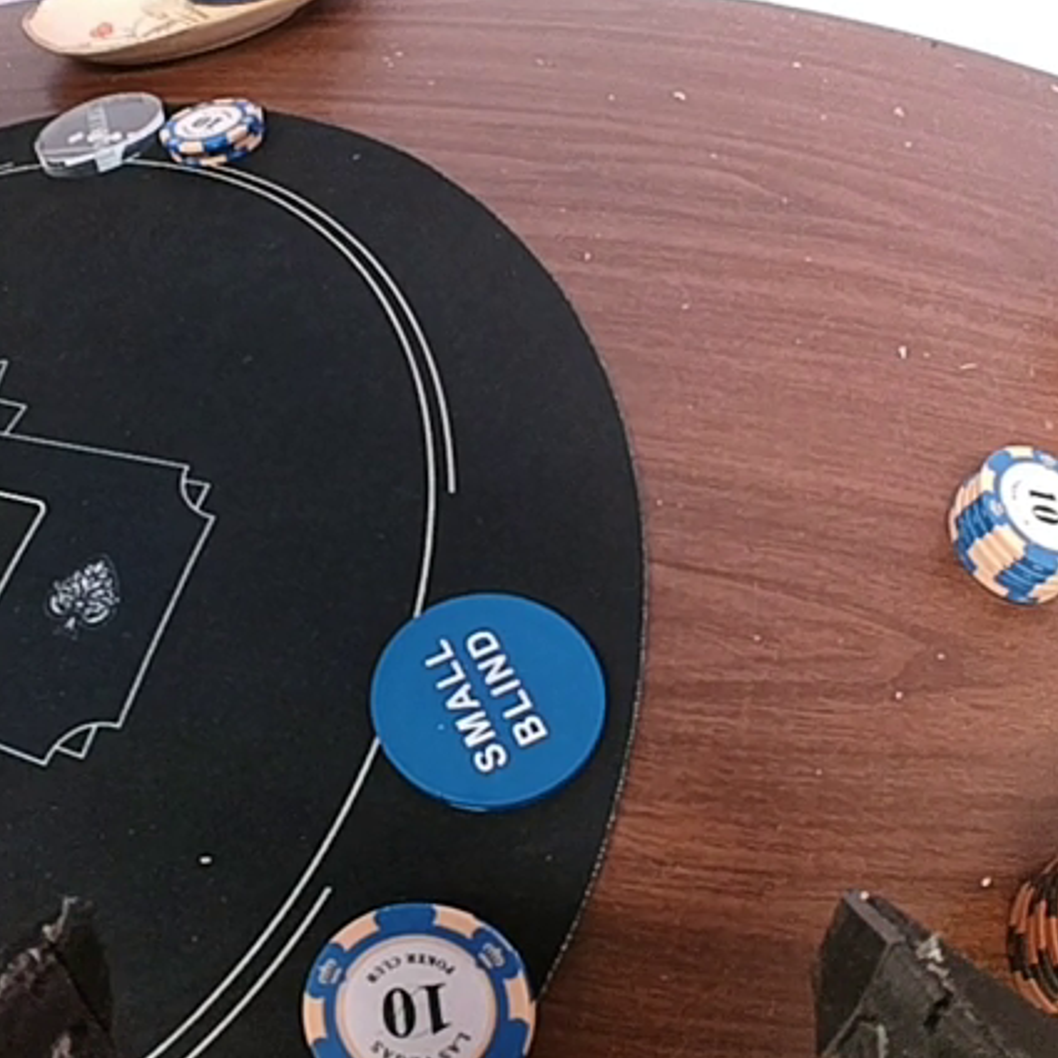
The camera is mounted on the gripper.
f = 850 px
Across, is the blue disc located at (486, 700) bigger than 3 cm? yes
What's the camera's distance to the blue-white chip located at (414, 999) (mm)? about 130 mm
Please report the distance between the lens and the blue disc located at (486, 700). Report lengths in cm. about 17.1 cm
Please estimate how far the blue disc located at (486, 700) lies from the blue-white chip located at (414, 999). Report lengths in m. about 0.063 m
